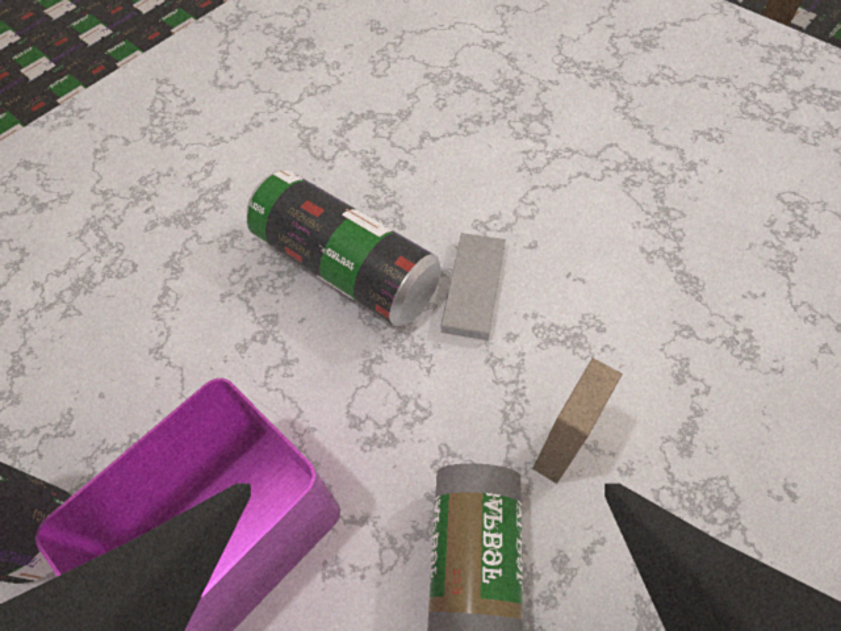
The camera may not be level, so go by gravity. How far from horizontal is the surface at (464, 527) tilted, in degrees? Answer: 19°
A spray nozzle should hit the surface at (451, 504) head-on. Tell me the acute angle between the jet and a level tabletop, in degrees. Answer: 51°
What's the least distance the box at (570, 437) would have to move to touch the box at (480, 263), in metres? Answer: 0.069 meters
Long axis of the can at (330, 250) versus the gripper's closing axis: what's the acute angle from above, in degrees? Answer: 36°
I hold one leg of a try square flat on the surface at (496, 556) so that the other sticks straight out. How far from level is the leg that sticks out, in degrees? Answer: 68°
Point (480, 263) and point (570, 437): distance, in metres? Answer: 0.163 meters
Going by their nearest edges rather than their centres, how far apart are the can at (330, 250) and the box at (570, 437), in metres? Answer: 0.114 meters
